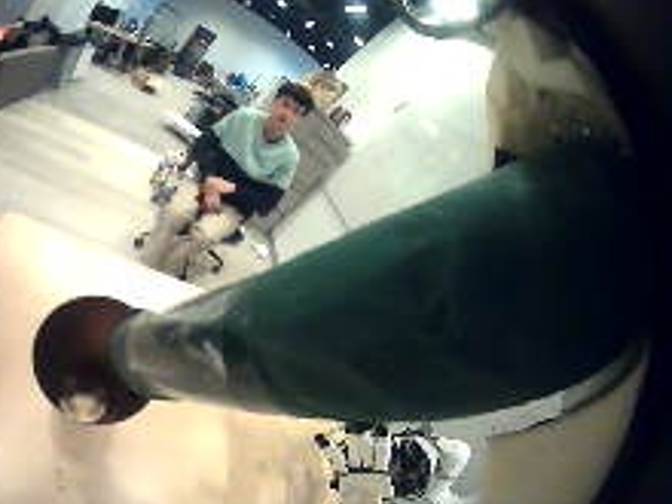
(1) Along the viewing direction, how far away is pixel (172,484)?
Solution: 19.4 cm
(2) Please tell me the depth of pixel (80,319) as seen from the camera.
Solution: 8.9 cm
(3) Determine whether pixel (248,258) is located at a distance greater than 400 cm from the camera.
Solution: no
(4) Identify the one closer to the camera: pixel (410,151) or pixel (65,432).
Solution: pixel (65,432)
